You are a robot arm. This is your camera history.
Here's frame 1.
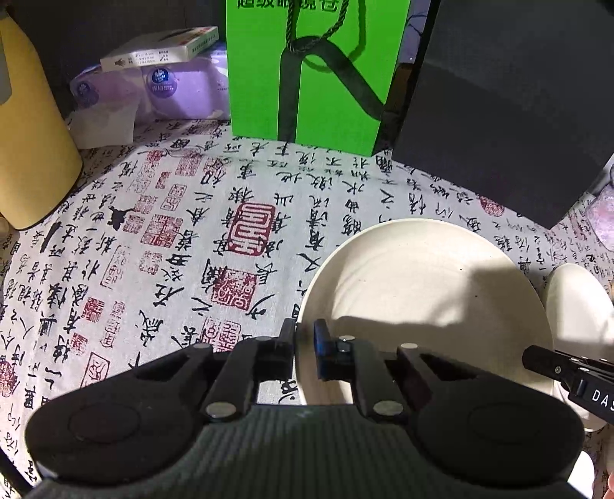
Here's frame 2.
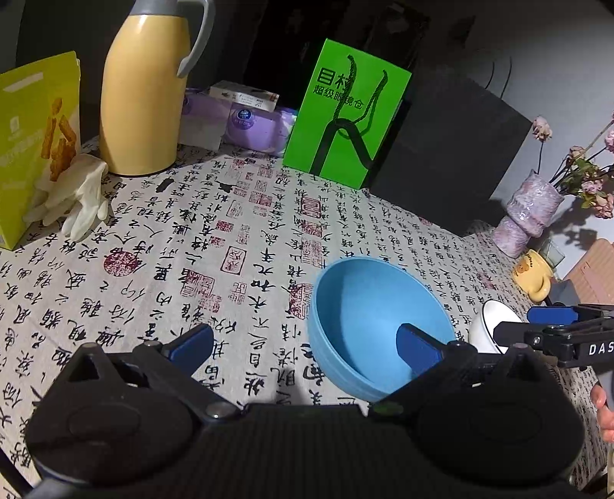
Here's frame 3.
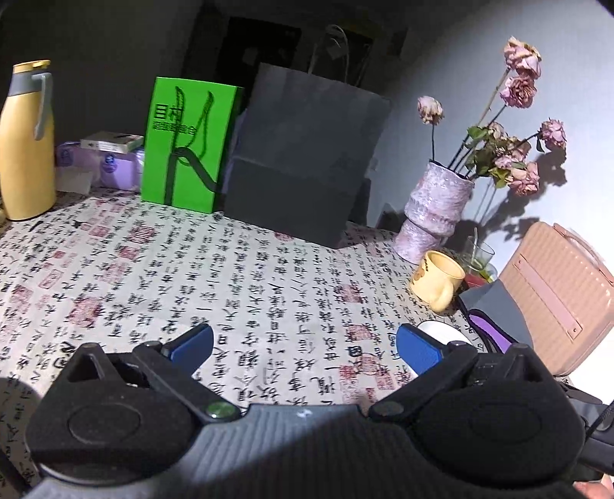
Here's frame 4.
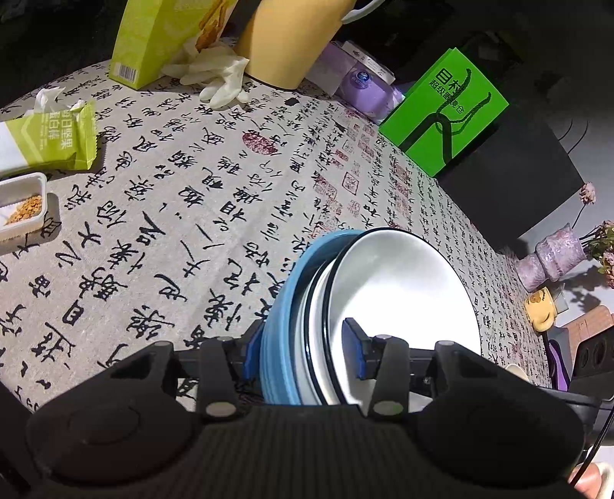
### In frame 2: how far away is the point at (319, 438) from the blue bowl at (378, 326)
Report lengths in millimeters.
279

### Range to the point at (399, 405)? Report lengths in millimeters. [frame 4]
61

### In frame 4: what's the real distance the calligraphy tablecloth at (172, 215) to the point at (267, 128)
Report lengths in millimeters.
199

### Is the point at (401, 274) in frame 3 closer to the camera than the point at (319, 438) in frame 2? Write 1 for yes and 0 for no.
0

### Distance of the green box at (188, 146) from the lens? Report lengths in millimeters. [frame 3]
519

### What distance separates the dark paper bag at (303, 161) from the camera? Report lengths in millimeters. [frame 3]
537

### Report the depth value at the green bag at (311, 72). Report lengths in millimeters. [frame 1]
250

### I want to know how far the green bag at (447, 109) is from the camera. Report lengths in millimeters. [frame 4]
516

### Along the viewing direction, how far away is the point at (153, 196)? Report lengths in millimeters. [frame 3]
563

